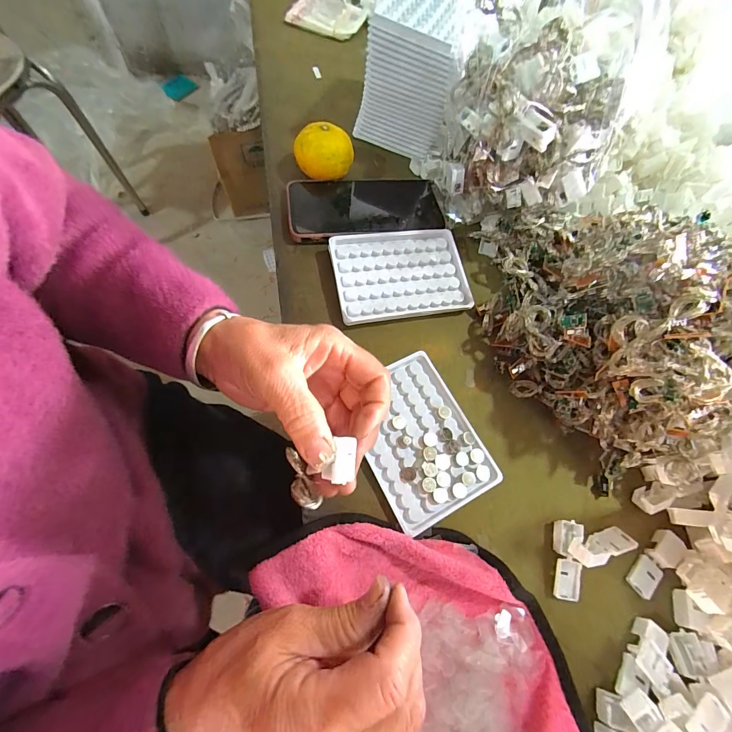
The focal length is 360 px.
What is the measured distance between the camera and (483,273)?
15.03 inches

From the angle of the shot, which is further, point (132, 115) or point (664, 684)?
point (132, 115)

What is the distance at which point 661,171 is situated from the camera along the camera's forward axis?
15.77 inches

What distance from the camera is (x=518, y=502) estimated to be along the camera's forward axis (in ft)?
0.961

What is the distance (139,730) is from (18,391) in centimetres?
18.5

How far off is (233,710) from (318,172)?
427mm

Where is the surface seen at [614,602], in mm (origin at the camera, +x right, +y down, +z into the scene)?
(190, 181, 272)

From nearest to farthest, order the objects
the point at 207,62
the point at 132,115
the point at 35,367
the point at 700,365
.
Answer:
the point at 35,367 → the point at 700,365 → the point at 132,115 → the point at 207,62

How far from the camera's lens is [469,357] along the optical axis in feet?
1.116

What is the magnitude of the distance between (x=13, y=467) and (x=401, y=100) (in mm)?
461

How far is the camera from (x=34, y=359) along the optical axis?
0.200 meters

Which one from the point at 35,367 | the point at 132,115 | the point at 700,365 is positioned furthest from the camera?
the point at 132,115

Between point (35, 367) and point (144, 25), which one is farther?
point (144, 25)

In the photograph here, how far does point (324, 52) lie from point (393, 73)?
21.8cm

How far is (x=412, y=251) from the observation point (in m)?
0.366

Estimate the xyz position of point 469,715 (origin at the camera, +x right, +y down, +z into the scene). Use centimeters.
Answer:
(6.7, 22.5, 22.8)

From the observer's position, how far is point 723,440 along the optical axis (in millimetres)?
278

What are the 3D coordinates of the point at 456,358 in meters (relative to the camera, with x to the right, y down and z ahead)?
(0.086, -0.008, 0.338)

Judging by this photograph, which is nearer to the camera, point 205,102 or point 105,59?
point 105,59

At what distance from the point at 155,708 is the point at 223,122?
1270 millimetres

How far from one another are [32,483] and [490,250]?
1.397 ft

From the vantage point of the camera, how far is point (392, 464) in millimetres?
291

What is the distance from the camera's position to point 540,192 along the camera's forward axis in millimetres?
343
